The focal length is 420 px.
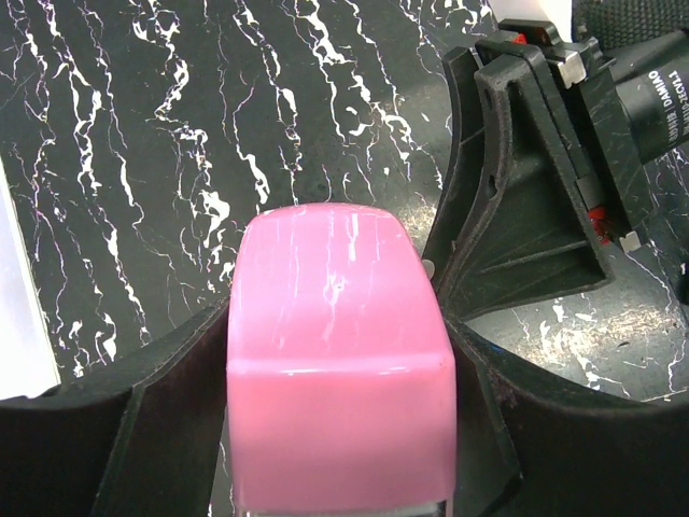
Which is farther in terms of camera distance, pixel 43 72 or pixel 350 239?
pixel 43 72

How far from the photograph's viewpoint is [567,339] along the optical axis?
35.1 cm

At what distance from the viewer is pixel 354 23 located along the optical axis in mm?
403

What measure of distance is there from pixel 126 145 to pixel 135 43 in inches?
4.48

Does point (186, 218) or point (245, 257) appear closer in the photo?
point (245, 257)

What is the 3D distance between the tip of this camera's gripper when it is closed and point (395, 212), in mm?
252

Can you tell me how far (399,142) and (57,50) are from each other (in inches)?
16.22

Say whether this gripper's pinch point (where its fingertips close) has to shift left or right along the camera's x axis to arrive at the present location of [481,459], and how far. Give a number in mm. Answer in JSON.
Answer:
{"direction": "right", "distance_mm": 33}

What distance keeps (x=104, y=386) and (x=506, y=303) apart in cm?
17.1

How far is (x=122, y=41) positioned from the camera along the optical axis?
1.510 ft

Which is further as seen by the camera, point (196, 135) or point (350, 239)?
point (196, 135)

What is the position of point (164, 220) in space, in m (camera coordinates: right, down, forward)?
(-0.180, -0.043, 0.438)

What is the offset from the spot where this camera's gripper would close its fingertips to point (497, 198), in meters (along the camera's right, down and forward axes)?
(0.065, -0.043, 0.014)

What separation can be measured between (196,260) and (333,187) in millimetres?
157

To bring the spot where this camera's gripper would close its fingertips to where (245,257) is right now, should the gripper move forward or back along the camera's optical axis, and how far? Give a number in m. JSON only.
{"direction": "back", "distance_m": 0.025}

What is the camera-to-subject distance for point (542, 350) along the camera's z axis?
0.355 meters

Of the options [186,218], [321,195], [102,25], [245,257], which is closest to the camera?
[245,257]

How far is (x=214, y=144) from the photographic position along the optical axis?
16.92 inches

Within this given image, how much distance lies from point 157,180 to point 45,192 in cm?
14.5

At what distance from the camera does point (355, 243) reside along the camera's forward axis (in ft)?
0.425

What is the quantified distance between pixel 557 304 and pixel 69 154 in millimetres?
524

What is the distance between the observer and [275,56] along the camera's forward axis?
42.0cm

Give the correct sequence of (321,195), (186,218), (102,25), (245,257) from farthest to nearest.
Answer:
(102,25)
(186,218)
(321,195)
(245,257)

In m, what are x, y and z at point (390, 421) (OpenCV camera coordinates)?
(0.012, 0.036, 0.094)

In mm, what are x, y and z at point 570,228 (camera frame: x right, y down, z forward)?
(96, -14, 172)

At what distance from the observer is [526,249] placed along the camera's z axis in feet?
0.592

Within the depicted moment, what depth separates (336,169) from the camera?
40.1cm
